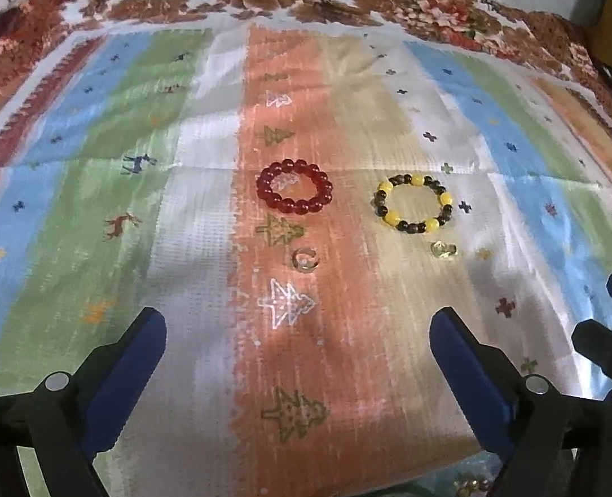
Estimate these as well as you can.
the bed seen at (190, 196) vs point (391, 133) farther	point (391, 133)
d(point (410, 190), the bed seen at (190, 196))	215mm
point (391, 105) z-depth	431mm
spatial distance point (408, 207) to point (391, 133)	115mm
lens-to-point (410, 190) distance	339mm
